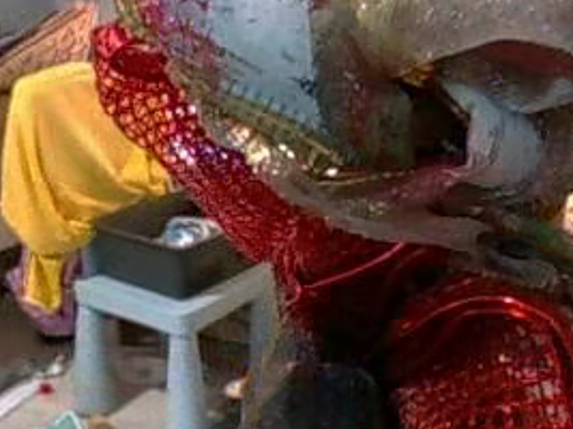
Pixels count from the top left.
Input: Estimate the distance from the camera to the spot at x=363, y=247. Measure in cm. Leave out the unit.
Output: 7.9
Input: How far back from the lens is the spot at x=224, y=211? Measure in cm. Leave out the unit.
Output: 9.5
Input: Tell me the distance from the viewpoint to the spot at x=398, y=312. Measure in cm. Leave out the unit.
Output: 7.6
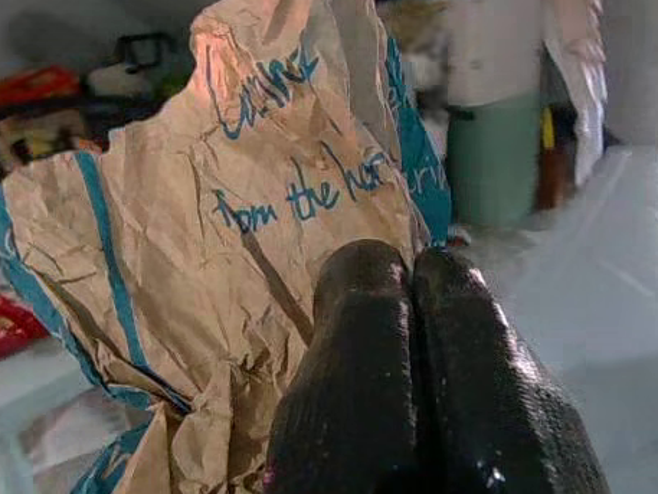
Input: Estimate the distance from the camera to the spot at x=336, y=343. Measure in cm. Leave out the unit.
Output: 6.6
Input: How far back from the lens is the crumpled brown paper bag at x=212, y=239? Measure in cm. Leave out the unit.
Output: 12.8
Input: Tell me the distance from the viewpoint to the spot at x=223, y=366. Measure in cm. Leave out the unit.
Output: 11.6
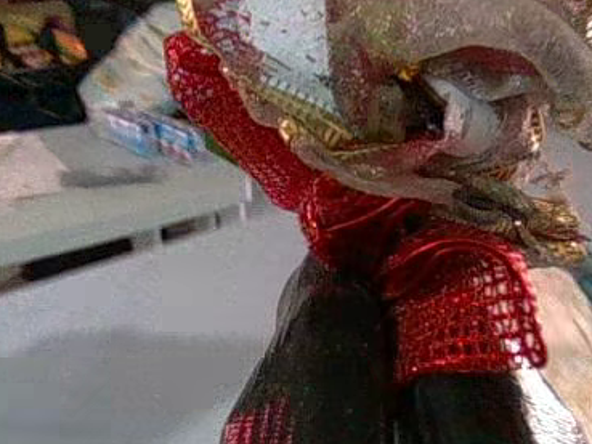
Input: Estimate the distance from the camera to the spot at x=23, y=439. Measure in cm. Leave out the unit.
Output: 23.2
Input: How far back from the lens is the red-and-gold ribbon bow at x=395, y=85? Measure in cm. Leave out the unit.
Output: 6.6
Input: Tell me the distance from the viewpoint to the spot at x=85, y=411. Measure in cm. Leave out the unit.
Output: 24.8
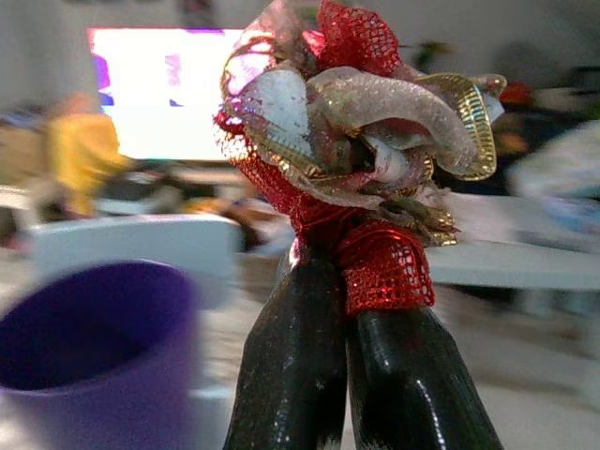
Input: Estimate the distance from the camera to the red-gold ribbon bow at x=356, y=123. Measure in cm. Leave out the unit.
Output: 7.1
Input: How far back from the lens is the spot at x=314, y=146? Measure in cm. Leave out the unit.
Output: 7.6
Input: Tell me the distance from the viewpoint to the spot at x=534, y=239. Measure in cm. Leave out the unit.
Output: 93.2
